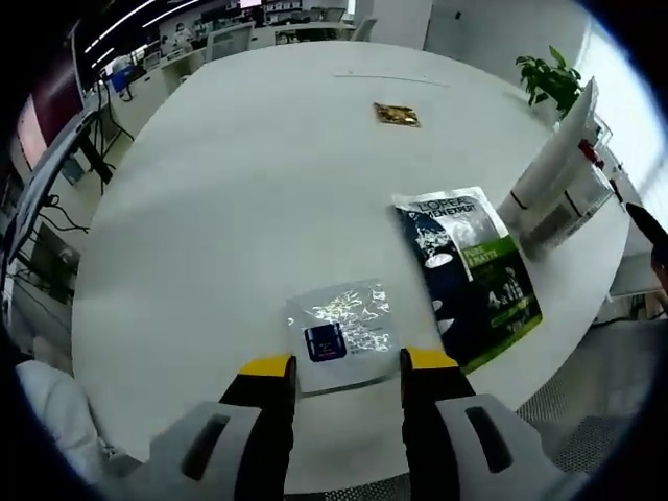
Q1. Does the spot at (505, 126) lie farther from the camera than the spot at (359, 182)? Write 1 for yes and 0 for no.
A1. 1

Q2. Which is the more distant of the spot at (227, 273) and the spot at (254, 112)?
A2. The spot at (254, 112).

Q3. How far does the spot at (227, 273) sit from the spot at (435, 122)? Give it in cm.
A3. 33.8 centimetres.

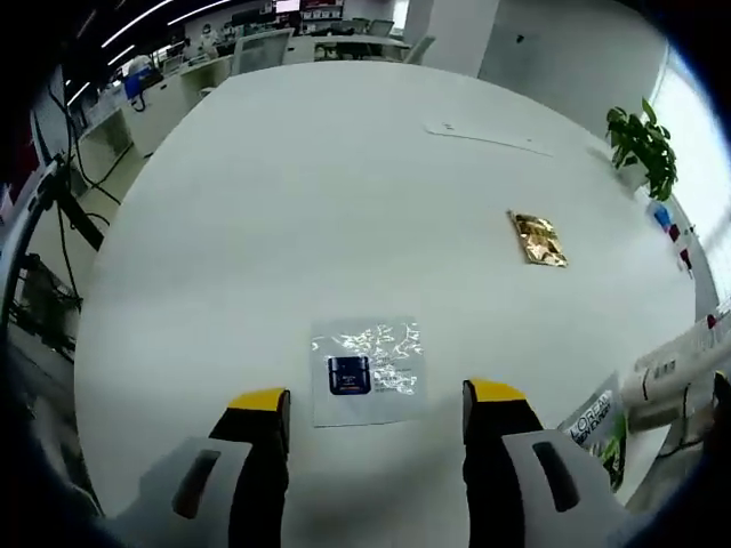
Q4. Does the spot at (286, 201) lie farther from the camera than the spot at (372, 166)? Write 1 for yes and 0 for no.
A4. 0

Q5. Which is the more distant of the spot at (364, 457) and the spot at (425, 281)?
A5. The spot at (425, 281).

Q6. How far does the spot at (286, 201) sit from the spot at (372, 166)? Give it in cm.
A6. 9.5 centimetres.

